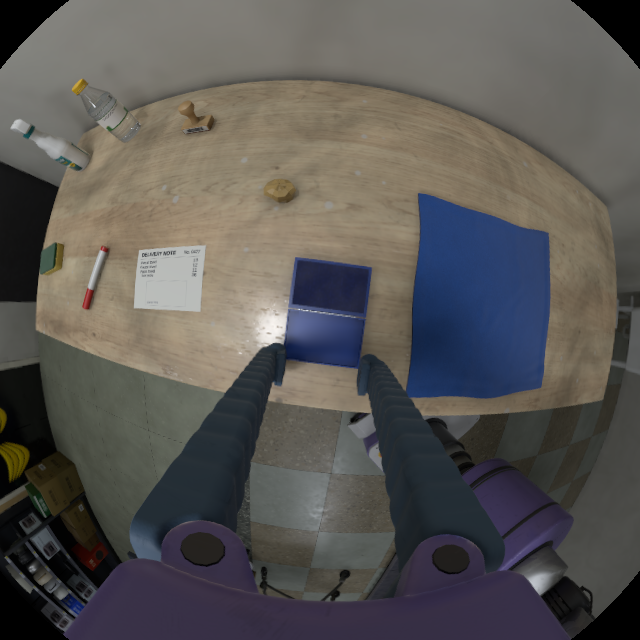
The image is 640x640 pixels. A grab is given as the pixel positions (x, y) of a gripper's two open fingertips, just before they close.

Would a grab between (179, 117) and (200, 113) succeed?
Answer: Yes

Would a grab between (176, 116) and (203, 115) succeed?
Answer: Yes

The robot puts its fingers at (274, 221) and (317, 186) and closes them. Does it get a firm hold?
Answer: No

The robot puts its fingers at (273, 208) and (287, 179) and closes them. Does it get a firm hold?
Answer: Yes

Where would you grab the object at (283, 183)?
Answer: [[275, 216], [293, 174]]

